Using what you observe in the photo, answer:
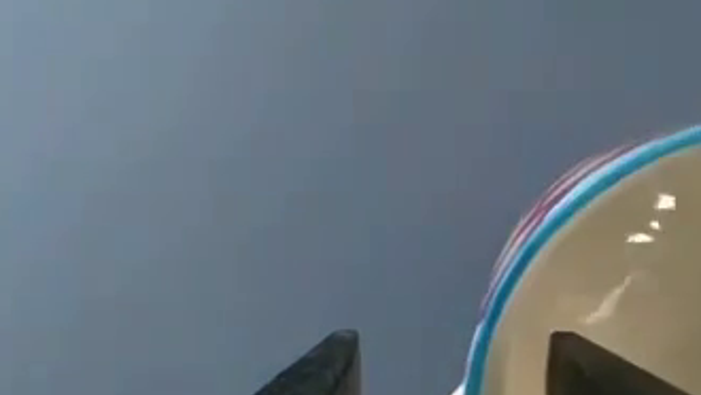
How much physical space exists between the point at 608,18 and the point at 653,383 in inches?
5.26

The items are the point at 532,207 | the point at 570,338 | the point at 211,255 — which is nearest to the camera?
the point at 570,338

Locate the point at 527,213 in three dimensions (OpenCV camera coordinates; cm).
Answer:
(5.1, 0.5, 19.6)

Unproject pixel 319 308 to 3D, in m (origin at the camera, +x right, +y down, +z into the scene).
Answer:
(-0.009, 0.035, 0.212)

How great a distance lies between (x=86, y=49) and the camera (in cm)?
22.3

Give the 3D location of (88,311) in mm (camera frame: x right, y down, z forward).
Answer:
(-86, 38, 229)

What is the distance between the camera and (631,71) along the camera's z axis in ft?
0.616

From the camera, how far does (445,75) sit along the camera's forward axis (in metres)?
0.199

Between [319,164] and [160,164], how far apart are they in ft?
0.169

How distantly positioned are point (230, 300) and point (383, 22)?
97 millimetres

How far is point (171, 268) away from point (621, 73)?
5.82 inches

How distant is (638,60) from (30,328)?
0.209 m

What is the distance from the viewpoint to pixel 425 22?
0.654 ft

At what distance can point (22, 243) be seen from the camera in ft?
0.763

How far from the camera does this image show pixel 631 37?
0.187m

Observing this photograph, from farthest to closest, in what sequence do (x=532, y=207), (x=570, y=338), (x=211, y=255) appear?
(x=211, y=255) → (x=532, y=207) → (x=570, y=338)

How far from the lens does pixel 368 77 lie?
0.669 ft

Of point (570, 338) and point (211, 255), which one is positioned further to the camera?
point (211, 255)

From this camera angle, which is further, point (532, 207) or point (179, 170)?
point (179, 170)

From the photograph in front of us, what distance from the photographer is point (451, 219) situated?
0.201 m

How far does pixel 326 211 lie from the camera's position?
0.209m

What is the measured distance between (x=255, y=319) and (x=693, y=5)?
156 mm
